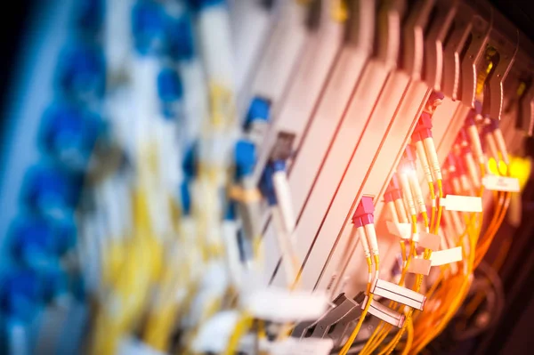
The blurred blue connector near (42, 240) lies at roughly 14.1 cm from the camera.
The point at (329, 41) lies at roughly 15.8 cm from the camera.
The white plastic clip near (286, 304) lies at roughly 15.7 cm from the camera.
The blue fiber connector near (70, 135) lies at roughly 13.5 cm from the camera.
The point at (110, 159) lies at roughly 14.5 cm from the camera.
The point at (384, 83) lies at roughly 18.1 cm from the camera.
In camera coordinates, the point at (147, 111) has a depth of 13.9 cm.
